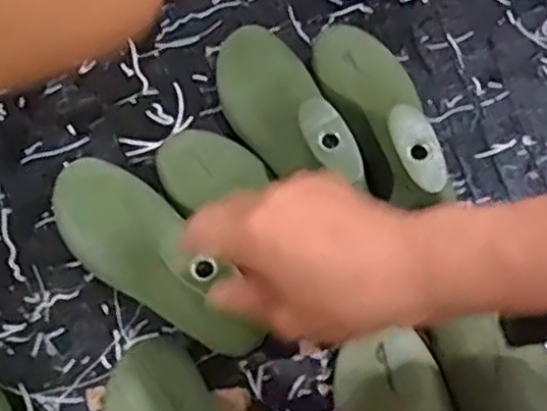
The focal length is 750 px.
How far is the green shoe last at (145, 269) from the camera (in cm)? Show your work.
Edges: (57, 177), (261, 341)
True size ~ 17.5 cm
Size in pixels = sqrt((261 - 57)**2 + (341 - 177)**2) = 262 px
Distance = focal length * true size / size in pixels = 750 * 17.5 / 262 = 50.1 cm
